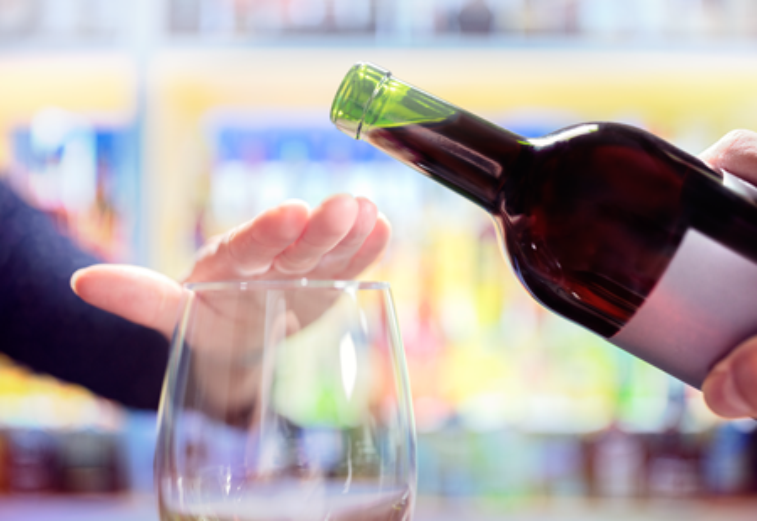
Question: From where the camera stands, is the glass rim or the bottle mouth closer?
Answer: The glass rim is nearer.

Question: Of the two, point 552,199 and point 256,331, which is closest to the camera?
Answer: I'd say point 256,331.

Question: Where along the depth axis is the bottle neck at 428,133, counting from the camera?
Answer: Depth: 16.7 in.

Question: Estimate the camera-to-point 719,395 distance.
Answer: Around 13.8 in.

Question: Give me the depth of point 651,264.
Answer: Around 14.9 in.

